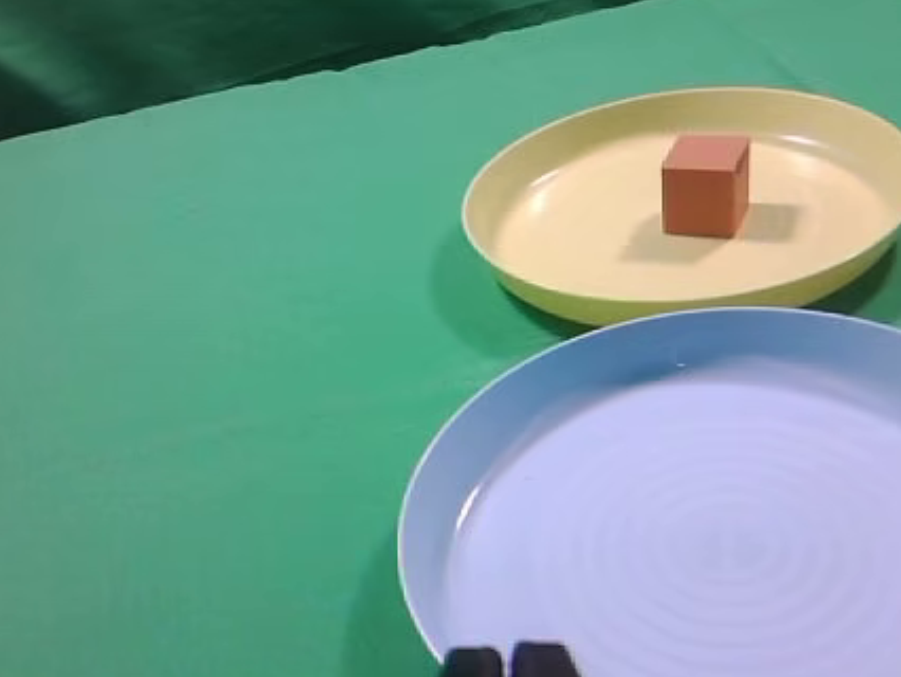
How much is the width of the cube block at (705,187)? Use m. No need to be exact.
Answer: 0.04 m
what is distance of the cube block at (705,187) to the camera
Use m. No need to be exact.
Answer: 0.45 m
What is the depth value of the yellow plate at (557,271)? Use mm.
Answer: 460 mm
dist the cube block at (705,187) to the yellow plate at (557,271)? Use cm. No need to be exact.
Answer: 7 cm
